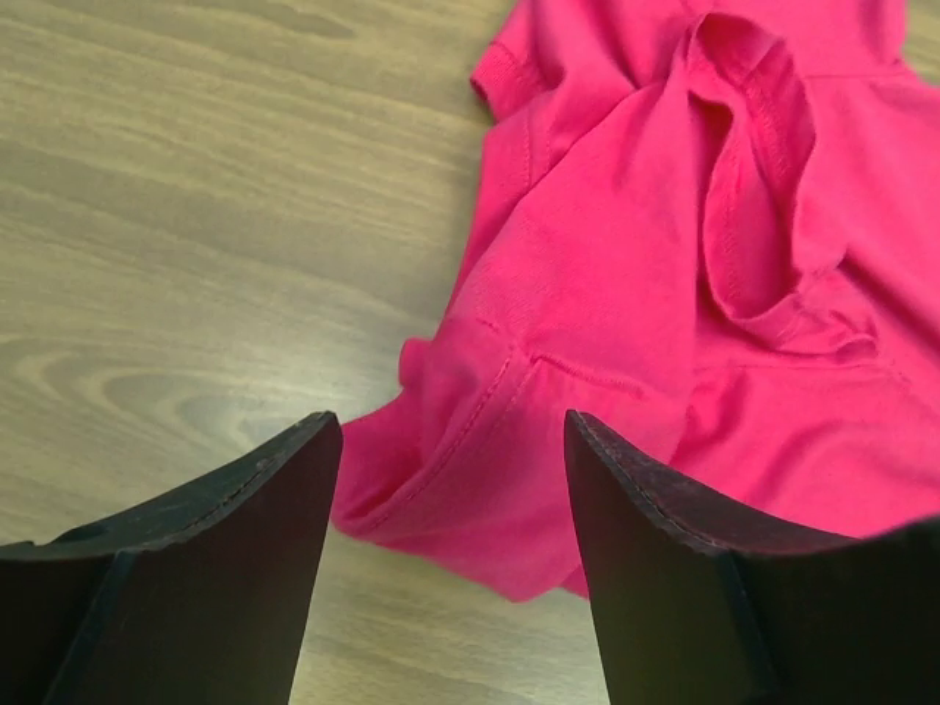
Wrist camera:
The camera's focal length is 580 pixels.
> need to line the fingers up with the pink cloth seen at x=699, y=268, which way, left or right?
right
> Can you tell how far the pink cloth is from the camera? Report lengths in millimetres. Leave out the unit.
220
